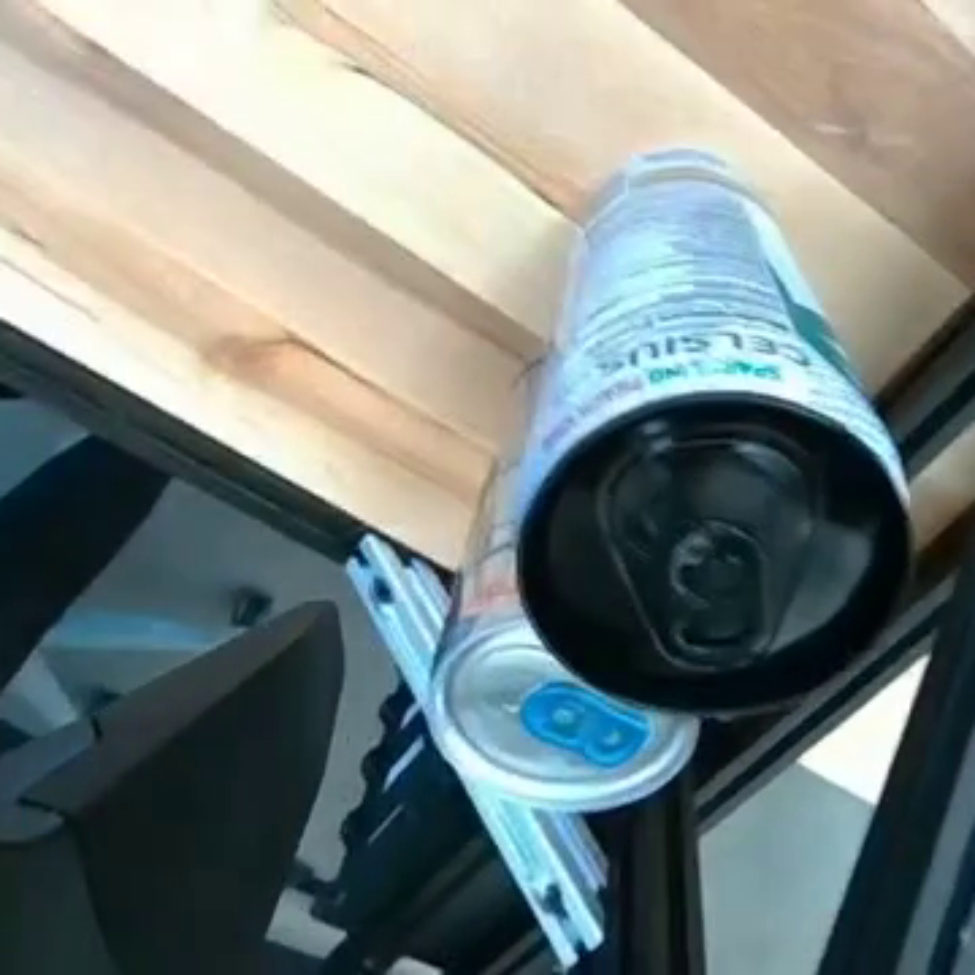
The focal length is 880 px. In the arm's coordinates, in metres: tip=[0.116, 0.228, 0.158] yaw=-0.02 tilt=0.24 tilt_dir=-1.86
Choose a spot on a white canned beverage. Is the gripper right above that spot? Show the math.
White canned beverage: at (702, 407)
Where the gripper would land: (686, 563)
Gap right in the picture ~ 0.002 m
Gap up in the picture ~ 0.022 m
Picture right, in the arm's axes = (cos(yaw), sin(yaw)) = (cos(-0.02), sin(-0.02)) = (1.000, -0.020)
Picture up, in the arm's axes = (-sin(yaw), cos(yaw)) = (0.020, 1.000)
Move = gap right * picture right + gap up * picture up = 0.002 * (1.000, -0.020) + 0.022 * (0.020, 1.000) = (0.002, 0.022) m
New position = tip + move = (0.116, 0.228) + (0.002, 0.022) = (0.118, 0.250) m
Length of the move = sqrt(0.002**2 + 0.022**2) = 0.022 m
Lined up (within 0.02 m)? 0.022 >= 0.02, so no
